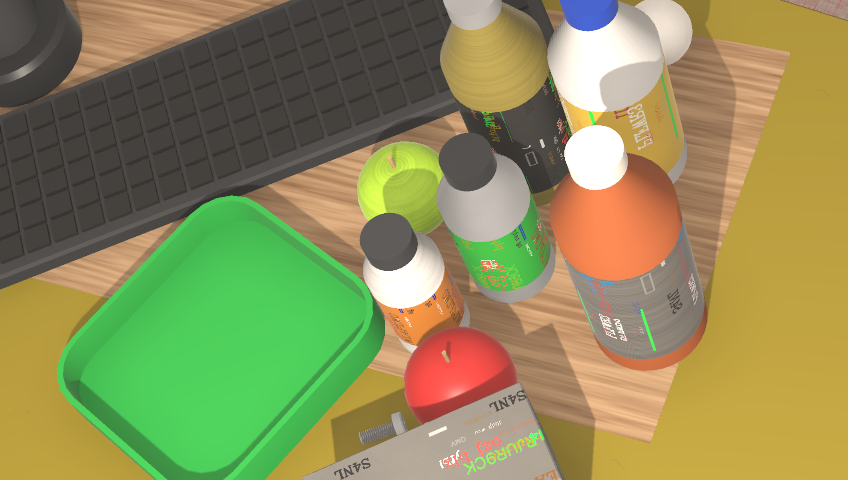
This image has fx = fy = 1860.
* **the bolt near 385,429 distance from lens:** 1.08 meters
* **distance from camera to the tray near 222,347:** 1.15 meters
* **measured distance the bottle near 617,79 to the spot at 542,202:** 0.14 meters
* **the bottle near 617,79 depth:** 1.02 meters
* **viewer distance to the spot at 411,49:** 1.20 meters
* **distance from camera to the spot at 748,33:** 1.17 meters
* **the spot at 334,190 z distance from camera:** 1.19 meters
